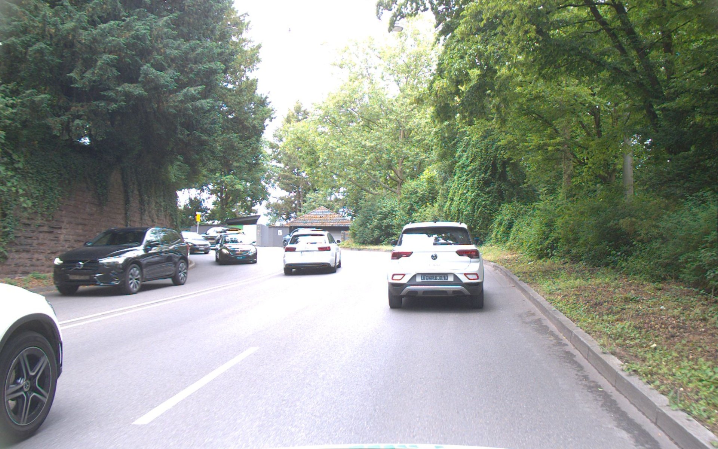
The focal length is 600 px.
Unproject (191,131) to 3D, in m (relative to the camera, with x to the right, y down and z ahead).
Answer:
(-6.02, -2.97, 20.98)

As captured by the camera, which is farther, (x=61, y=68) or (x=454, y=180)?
(x=454, y=180)

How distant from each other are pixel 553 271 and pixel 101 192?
574 inches

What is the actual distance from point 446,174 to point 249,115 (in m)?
11.5

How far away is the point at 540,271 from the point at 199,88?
40.2ft

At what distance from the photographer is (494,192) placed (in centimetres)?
2949

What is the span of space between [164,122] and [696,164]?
49.3 feet

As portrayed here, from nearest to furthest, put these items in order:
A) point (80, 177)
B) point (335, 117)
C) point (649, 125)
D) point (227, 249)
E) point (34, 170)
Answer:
point (649, 125), point (34, 170), point (80, 177), point (227, 249), point (335, 117)

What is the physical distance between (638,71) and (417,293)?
31.4 ft

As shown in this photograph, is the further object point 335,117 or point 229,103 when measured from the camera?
point 335,117

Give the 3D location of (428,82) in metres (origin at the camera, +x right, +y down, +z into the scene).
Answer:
(1.65, -3.42, 15.63)

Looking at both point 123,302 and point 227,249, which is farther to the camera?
point 227,249

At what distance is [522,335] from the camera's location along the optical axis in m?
8.42

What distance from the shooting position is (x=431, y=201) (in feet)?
125

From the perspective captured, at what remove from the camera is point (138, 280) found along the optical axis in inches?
597

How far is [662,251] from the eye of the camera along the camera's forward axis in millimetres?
11074

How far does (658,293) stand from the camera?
33.3 ft

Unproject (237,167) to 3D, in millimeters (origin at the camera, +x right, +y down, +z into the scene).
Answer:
(-5842, -2328, 27663)

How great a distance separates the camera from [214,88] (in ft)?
66.0

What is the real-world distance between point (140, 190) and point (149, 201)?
900 millimetres

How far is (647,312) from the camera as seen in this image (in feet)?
27.7

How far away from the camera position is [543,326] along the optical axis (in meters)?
8.88

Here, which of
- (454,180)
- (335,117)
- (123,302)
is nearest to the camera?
(123,302)
